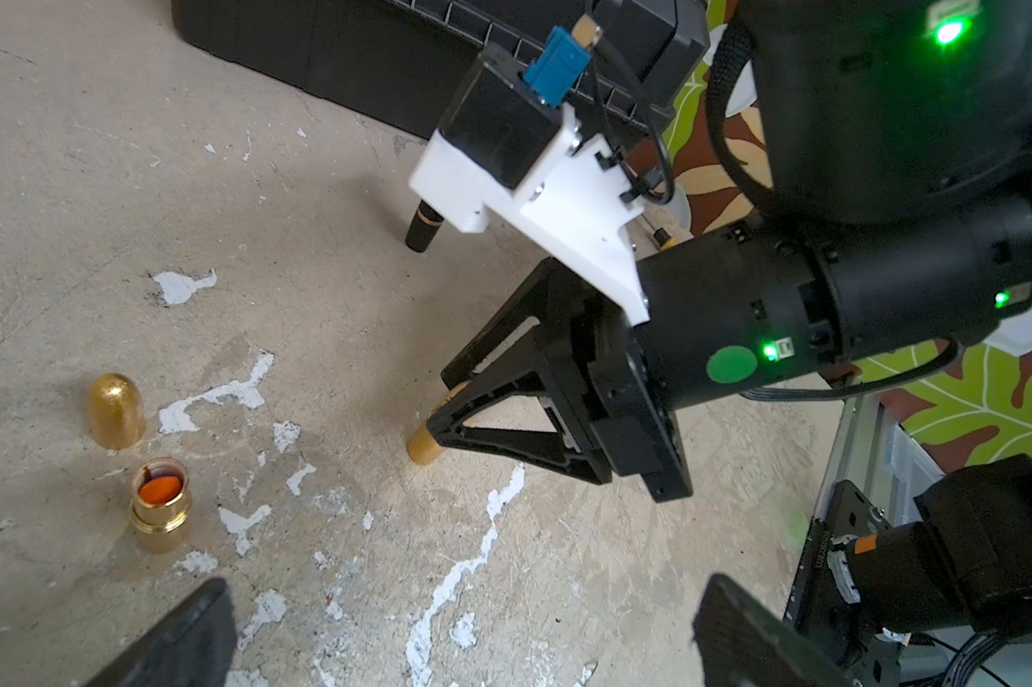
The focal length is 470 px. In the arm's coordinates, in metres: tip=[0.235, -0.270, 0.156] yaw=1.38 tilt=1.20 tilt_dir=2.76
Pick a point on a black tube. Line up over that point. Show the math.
Black tube: pixel (422, 233)
Where the gripper would land: (320, 678)
Gap right in the picture ≈ 0.017 m
Gap up in the picture ≈ 0.249 m
Picture right, in the arm's axes = (cos(yaw), sin(yaw)) = (cos(1.38), sin(1.38)) = (0.190, 0.982)
Picture up, in the arm's axes = (-sin(yaw), cos(yaw)) = (-0.982, 0.190)
Move = gap right * picture right + gap up * picture up = 0.017 * (0.190, 0.982) + 0.249 * (-0.982, 0.190) = (-0.241, 0.064) m
New position = tip + move = (0.235, -0.270) + (-0.241, 0.064) = (-0.006, -0.206) m
Length of the move = sqrt((-0.241)^2 + 0.064^2) = 0.249 m
Lined up before moving (within 0.02 m)? 0.249 >= 0.02, so no
